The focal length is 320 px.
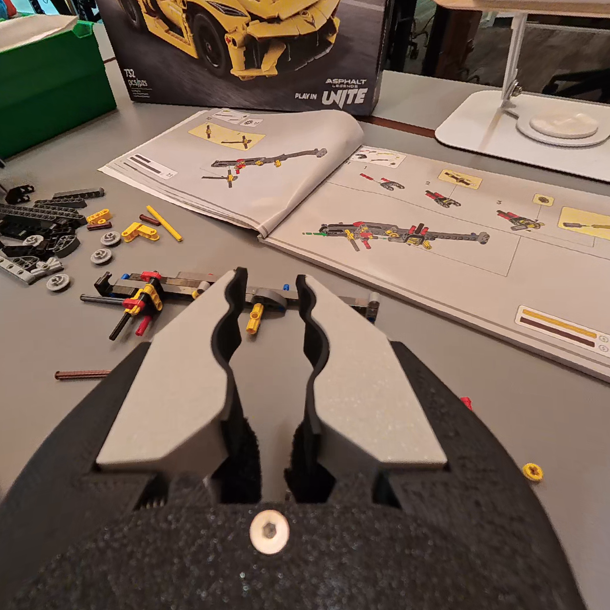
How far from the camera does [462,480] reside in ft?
0.20

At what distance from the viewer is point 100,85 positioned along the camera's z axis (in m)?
0.46

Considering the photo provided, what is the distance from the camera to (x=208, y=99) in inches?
18.48

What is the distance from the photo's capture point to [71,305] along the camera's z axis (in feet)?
0.80

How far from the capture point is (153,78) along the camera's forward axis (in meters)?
0.47

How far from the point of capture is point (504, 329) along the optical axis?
0.737 feet

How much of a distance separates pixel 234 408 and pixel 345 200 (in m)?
0.28

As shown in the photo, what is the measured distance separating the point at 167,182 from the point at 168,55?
0.23 metres

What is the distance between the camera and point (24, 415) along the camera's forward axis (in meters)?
0.19

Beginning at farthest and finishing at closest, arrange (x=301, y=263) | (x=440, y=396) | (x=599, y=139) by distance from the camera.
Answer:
(x=599, y=139) > (x=301, y=263) > (x=440, y=396)

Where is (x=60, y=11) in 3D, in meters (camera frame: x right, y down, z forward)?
(-0.961, -1.146, 1.187)

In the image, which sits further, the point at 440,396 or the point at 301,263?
the point at 301,263

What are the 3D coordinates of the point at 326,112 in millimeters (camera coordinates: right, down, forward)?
(22, -220, 376)

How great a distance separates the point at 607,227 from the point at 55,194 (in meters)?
0.52

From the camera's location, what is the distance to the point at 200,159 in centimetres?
38.4

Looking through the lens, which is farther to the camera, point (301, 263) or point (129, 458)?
point (301, 263)

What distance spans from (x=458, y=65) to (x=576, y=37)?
1.22m
